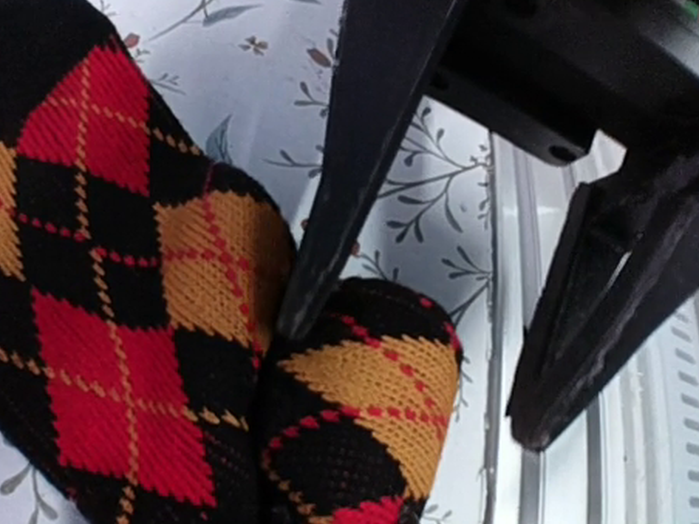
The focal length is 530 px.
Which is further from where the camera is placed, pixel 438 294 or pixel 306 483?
pixel 438 294

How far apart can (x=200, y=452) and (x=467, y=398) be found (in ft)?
0.27

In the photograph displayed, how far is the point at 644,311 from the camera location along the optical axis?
0.09m

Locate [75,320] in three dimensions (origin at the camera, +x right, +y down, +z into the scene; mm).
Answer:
(-57, 12, 99)

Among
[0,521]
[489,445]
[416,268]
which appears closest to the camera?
[0,521]

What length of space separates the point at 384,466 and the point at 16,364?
7.3 cm

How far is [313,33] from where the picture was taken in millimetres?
195

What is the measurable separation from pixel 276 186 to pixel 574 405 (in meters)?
0.10

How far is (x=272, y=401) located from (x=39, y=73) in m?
0.10

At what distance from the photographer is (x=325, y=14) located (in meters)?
0.21

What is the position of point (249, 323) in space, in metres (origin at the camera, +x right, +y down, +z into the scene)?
(-0.019, 0.012, 0.100)

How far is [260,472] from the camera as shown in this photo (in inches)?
3.45

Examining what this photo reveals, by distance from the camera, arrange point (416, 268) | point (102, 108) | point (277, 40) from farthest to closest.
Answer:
point (277, 40)
point (416, 268)
point (102, 108)

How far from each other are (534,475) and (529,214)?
10.1 centimetres

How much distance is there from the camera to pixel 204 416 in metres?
0.09

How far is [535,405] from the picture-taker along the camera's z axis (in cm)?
10.1

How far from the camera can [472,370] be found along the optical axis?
0.492 feet

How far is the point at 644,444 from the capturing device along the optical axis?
0.17 m

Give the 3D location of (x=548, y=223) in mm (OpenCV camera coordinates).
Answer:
(79, -15, 200)

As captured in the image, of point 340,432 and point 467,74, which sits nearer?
point 340,432

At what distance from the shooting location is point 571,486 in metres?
0.14

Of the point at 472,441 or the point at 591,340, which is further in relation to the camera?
the point at 472,441

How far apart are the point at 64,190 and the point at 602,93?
0.13 meters
